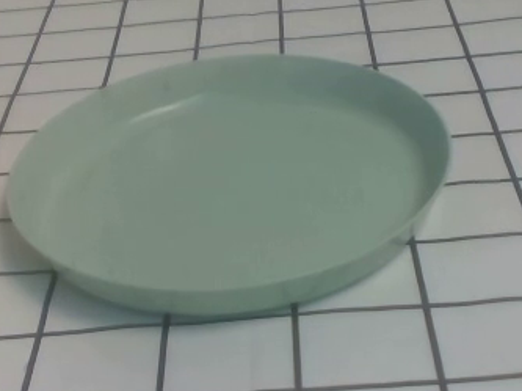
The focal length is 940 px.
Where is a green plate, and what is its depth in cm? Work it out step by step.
Pixel: (231, 184)
Endpoints: (11, 213), (448, 158)
Size in the image = √((448 − 11)² + (213 − 158)²) = 440 px
Physical size ≈ 18.4 cm
Depth = focal length × physical size ÷ size in the image = 940 × 18.4 ÷ 440 = 39.3 cm
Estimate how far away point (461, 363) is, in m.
0.32
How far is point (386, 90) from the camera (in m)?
0.45
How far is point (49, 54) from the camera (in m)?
0.56
